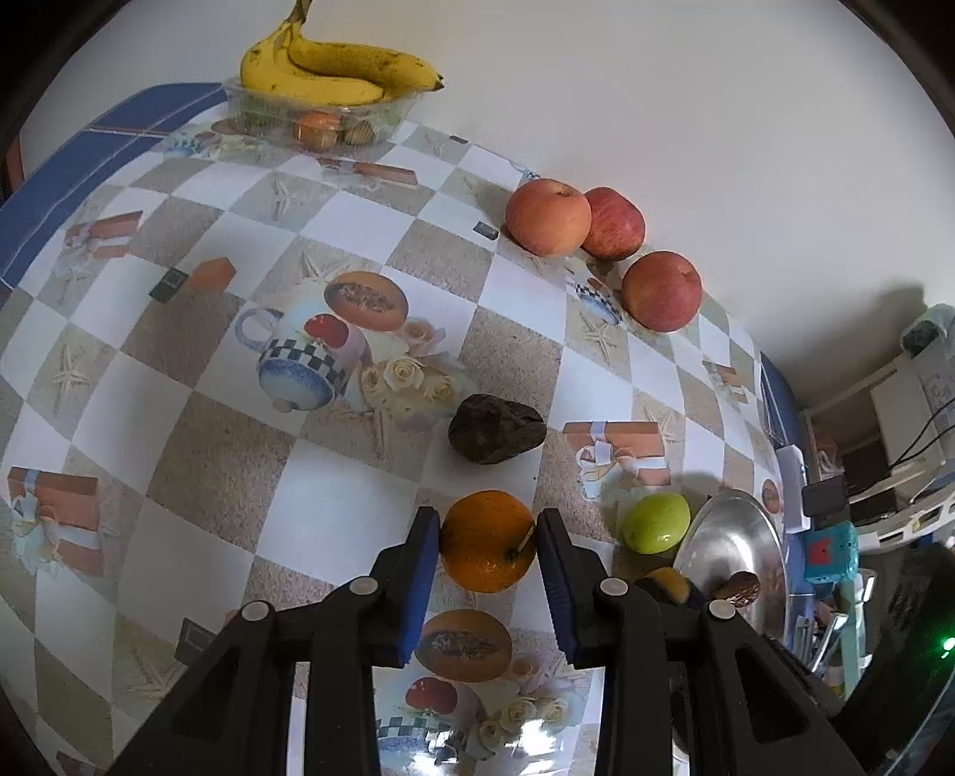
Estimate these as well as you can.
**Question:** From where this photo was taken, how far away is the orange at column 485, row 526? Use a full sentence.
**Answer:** Measured from the camera, the orange at column 485, row 526 is 11.1 centimeters away.

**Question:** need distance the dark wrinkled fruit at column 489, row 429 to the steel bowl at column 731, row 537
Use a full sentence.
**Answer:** Taking depth into account, the dark wrinkled fruit at column 489, row 429 and the steel bowl at column 731, row 537 are 26.5 centimeters apart.

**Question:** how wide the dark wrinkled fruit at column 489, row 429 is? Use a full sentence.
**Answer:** The real width of the dark wrinkled fruit at column 489, row 429 is roughly 3.3 centimeters.

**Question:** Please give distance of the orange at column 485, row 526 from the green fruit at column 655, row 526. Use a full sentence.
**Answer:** The vector from the orange at column 485, row 526 to the green fruit at column 655, row 526 has a length of 13.8 centimeters.

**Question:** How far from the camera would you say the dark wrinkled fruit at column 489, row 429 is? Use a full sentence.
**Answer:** The dark wrinkled fruit at column 489, row 429 lies at roughly 17.6 centimeters from the camera.

